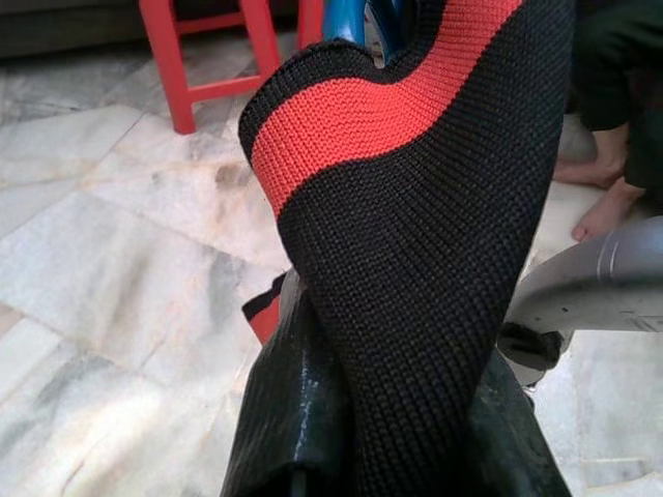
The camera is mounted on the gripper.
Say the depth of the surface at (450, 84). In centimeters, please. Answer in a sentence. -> Its depth is about 6.7cm.
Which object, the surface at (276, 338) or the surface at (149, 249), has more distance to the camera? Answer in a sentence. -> The surface at (149, 249) is deeper.
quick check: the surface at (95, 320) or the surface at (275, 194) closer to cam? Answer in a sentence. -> Pretty sure it's the surface at (275, 194).
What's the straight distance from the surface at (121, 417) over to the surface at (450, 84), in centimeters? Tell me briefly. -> Around 94.2cm, point to point.
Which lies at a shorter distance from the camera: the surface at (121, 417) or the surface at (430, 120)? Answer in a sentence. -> The surface at (430, 120) sits closer.
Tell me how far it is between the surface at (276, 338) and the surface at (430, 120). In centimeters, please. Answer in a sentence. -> It comes to 4.3cm.
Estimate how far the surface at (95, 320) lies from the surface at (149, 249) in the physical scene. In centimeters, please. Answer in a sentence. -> I'd say 19.7cm.
